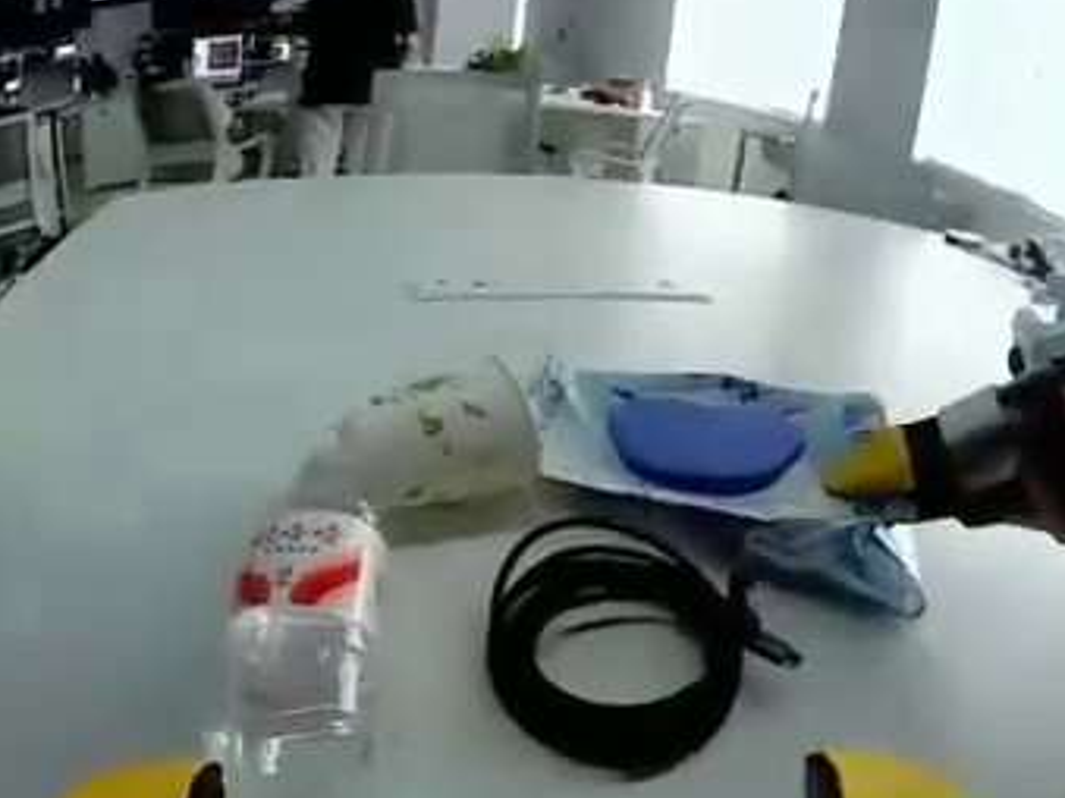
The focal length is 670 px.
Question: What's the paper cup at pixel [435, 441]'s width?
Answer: Maybe 5.9 cm.

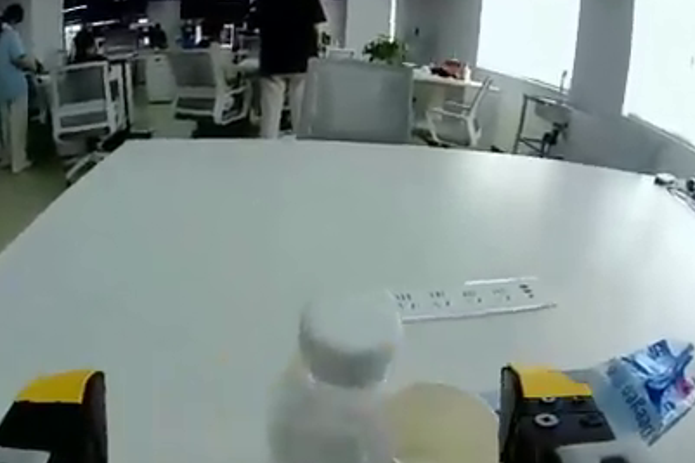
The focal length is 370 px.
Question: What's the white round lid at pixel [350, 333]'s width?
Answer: Maybe 3.0 cm.

